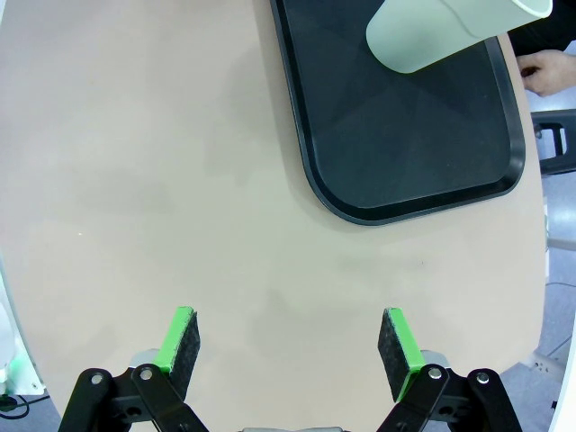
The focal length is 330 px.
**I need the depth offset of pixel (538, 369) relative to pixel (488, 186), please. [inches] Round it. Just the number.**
10

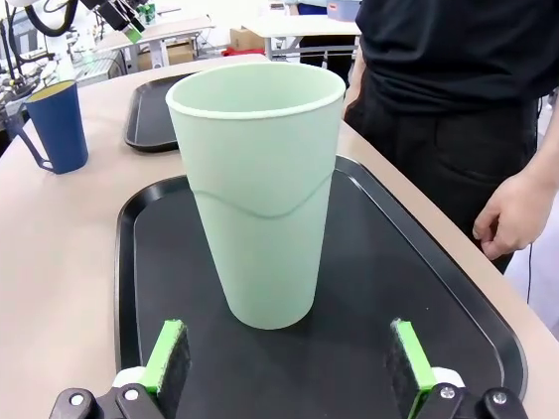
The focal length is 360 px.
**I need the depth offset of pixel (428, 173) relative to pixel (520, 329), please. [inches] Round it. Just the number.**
9

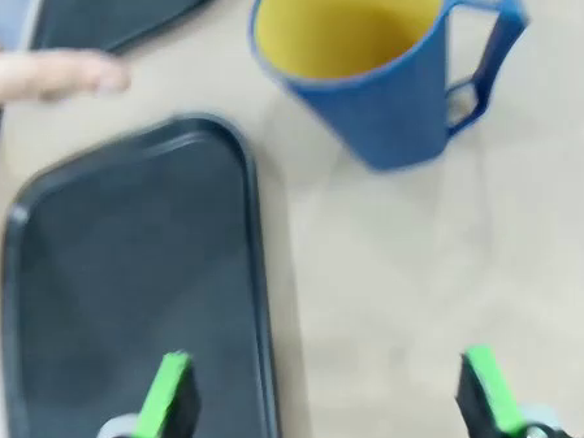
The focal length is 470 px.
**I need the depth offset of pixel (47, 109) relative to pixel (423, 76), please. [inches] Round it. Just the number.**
10

